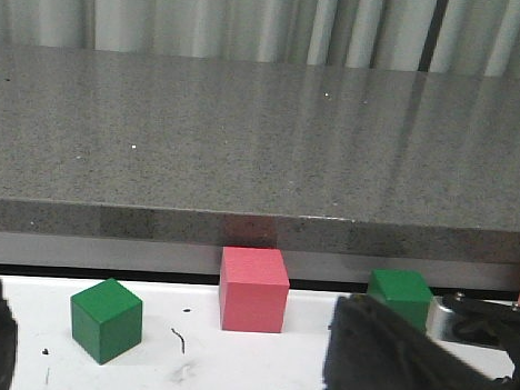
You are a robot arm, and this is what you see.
Which edge of the image, left or right, should be trimmed inward to remove the green cube at (106,311) while keeping the pink cube at (253,273)?
1) left
2) right
=> 1) left
With the camera turned upside down around its lens axis, which side of the pink cube at (253,273) would the green cube at (106,311) be on, left or right?
1) right
2) left
=> 1) right
